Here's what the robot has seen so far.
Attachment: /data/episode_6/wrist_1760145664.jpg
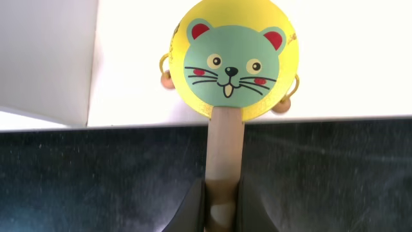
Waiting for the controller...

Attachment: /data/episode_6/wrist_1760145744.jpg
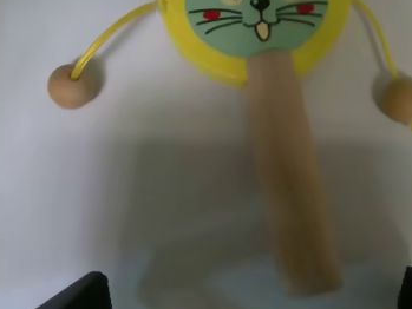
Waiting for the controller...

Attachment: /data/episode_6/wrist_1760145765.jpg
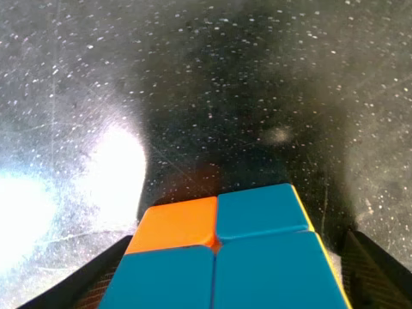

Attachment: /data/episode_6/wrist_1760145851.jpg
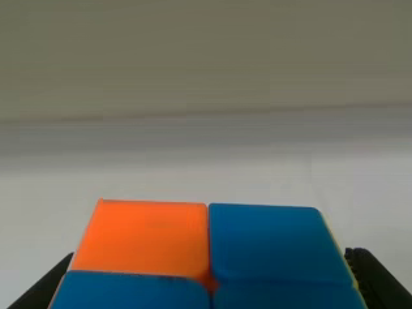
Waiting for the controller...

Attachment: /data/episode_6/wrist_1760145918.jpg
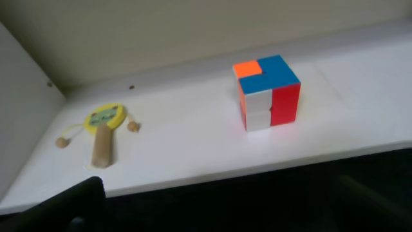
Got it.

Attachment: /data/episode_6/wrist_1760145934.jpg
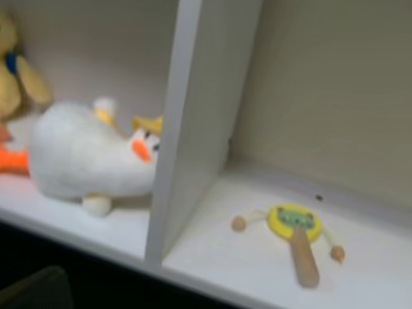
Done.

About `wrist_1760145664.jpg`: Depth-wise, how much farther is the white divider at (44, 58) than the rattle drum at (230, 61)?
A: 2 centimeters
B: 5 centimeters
B
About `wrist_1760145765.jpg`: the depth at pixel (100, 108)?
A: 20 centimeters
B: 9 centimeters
B
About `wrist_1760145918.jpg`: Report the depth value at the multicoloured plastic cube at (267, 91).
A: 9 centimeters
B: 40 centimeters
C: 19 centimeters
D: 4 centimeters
C
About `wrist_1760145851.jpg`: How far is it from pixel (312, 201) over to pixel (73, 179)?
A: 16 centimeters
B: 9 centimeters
A
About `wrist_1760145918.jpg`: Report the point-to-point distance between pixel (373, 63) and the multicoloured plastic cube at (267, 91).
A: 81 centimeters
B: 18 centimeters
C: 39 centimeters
B
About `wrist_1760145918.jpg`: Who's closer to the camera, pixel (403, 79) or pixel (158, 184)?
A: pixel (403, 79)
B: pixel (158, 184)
B
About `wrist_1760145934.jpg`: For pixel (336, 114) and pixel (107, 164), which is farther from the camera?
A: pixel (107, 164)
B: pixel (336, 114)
B
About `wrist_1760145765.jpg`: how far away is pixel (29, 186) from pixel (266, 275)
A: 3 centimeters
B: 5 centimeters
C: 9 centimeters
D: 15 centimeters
C
